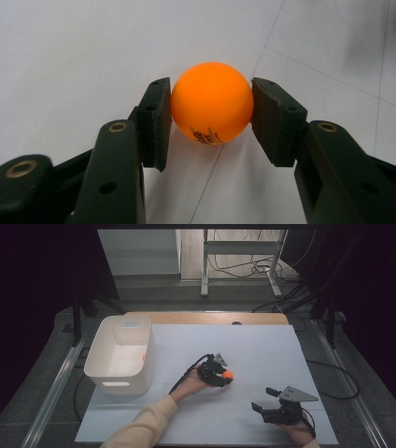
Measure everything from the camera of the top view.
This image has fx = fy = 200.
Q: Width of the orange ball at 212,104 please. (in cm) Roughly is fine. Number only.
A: 4
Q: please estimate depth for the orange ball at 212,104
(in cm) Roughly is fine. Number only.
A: 8
